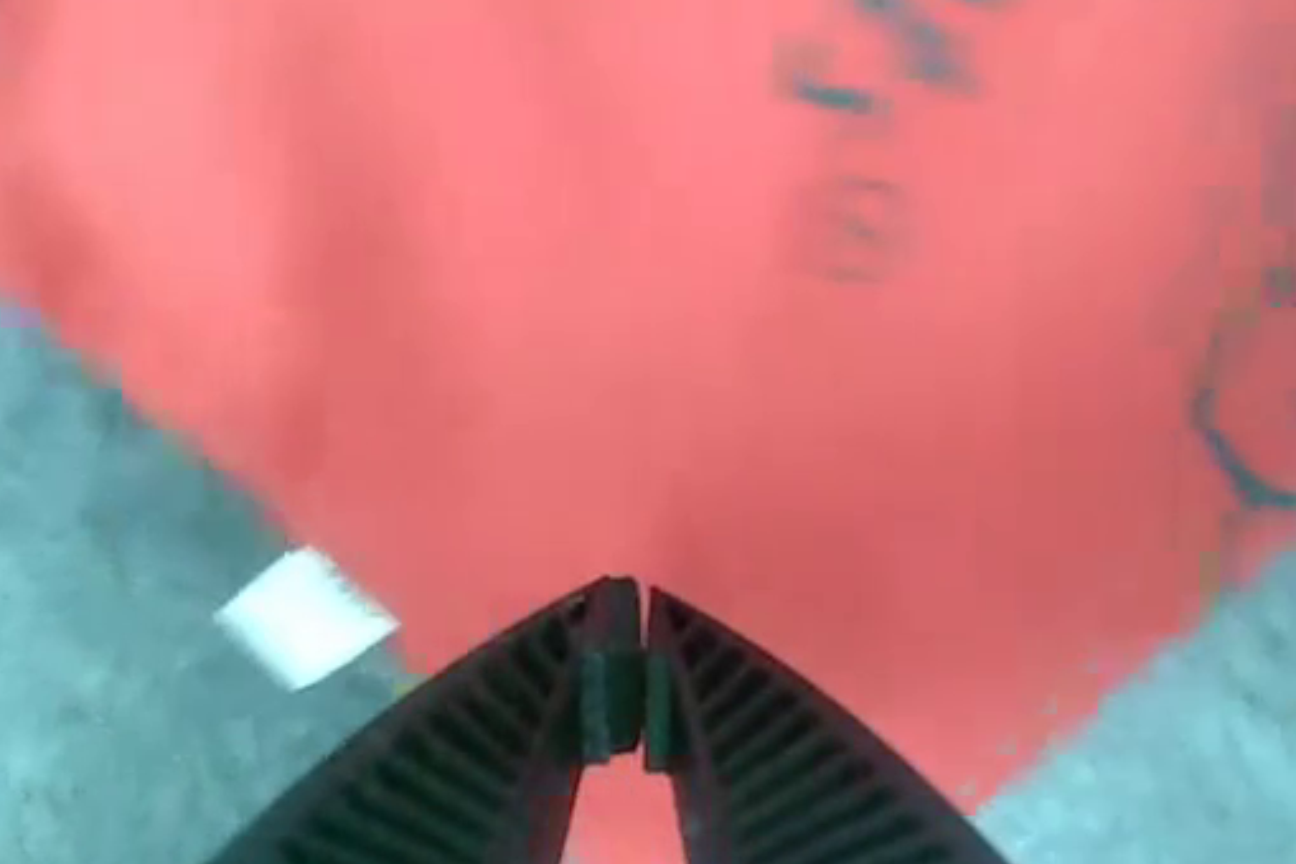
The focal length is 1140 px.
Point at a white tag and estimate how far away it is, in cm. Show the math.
Location: (306, 613)
Endpoints: (257, 575), (350, 662)
Size in the image = √((350 - 257)² + (662 - 575)²) = 127 px
Physical size ≈ 1.8 cm
Depth = focal length × physical size / size in the image = 1140 × 1.8 / 127 = 16.2 cm
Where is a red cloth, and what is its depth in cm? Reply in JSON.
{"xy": [512, 202], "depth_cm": 14.5}
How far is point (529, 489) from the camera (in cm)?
15.8
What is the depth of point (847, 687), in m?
0.168
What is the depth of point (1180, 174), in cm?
14.3
